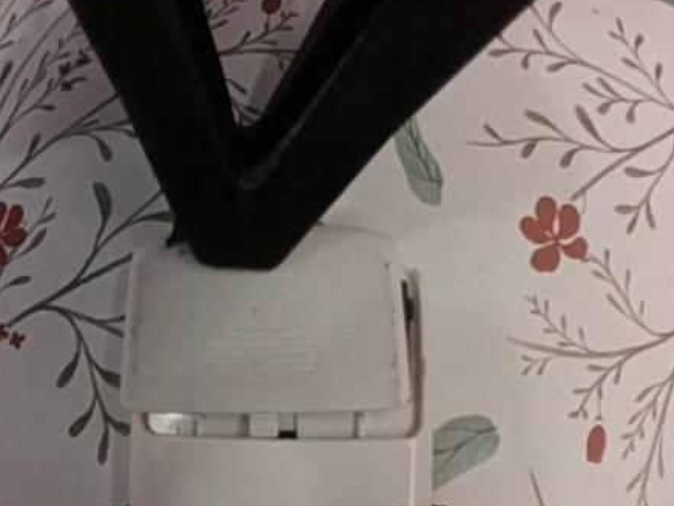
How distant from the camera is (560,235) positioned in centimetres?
11.8

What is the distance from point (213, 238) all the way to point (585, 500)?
3.81 inches

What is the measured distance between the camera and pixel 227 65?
125 mm

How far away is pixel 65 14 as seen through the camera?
0.128 m

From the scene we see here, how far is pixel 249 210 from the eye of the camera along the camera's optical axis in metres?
0.083

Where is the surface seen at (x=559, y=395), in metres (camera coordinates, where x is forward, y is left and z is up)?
(0.107, -0.050, -0.031)

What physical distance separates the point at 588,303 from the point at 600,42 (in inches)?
3.21

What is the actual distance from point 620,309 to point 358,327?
6.9cm

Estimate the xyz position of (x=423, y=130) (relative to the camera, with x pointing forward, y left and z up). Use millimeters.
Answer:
(123, -21, 29)

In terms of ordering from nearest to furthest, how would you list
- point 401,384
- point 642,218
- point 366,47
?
point 366,47, point 401,384, point 642,218

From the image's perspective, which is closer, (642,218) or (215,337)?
(215,337)

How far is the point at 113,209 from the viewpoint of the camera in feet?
0.366

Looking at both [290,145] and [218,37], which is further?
[218,37]

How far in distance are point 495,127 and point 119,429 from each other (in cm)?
11.1

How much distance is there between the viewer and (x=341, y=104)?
0.071 metres

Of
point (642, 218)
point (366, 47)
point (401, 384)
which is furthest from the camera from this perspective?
point (642, 218)

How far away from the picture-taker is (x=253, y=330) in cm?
8.8

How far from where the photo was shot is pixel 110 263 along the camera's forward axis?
0.108m

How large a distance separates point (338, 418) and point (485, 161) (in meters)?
0.071

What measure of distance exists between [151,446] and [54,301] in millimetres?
44

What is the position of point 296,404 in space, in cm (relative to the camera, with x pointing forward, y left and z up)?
(8.4, 0.6, -2.5)

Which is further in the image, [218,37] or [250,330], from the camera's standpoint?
[218,37]

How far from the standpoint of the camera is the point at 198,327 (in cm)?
8.8
